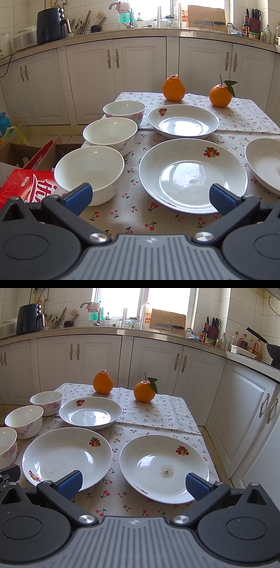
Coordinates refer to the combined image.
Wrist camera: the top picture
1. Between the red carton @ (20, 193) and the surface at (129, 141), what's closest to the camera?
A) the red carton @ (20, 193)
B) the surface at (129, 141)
B
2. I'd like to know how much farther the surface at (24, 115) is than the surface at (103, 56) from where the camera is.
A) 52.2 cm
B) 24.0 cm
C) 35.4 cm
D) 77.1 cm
C
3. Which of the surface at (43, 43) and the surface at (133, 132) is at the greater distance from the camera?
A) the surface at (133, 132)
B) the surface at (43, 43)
B
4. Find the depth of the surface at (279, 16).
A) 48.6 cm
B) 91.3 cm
B
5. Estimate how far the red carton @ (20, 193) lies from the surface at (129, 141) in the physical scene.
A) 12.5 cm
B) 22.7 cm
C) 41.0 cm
C
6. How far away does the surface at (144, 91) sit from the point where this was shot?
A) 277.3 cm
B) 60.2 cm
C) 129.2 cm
C
